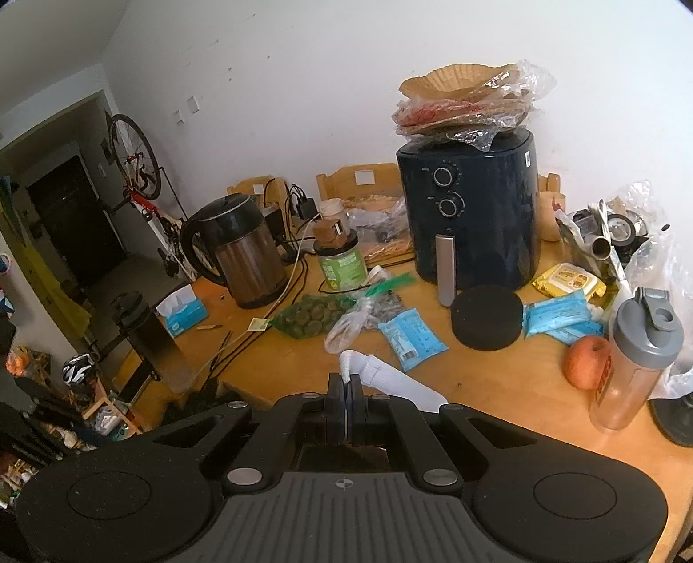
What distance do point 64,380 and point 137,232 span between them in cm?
255.4

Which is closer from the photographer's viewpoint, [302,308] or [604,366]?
[604,366]

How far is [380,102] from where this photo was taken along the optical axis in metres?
0.905

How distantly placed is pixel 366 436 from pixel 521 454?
0.048 meters

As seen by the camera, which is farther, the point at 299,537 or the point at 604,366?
the point at 604,366

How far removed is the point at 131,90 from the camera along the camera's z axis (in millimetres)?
1743

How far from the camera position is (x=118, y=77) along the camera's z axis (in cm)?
176.9

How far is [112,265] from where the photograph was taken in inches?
159.72

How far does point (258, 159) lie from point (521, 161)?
3.898 feet

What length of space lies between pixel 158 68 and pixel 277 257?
1.648 metres

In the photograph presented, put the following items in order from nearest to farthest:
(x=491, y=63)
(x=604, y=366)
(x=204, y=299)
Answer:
(x=604, y=366) < (x=491, y=63) < (x=204, y=299)

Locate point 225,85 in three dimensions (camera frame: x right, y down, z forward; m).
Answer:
(-0.529, -0.876, 1.229)

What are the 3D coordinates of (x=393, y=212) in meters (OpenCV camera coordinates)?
(0.124, -0.184, 0.874)

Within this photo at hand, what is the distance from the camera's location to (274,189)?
1364 mm

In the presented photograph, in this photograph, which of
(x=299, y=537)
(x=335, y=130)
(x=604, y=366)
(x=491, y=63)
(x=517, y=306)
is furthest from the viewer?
(x=335, y=130)

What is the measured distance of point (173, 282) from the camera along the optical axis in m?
2.892

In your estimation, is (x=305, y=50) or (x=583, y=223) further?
(x=305, y=50)

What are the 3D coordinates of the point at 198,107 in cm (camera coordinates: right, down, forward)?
(-75.0, -90.1, 141.8)

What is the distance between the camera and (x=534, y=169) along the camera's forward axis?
19.88 inches

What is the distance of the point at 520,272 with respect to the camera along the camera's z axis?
0.563 metres

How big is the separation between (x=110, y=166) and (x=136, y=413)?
3580mm

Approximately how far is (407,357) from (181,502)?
50.5 centimetres

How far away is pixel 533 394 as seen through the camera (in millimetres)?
405
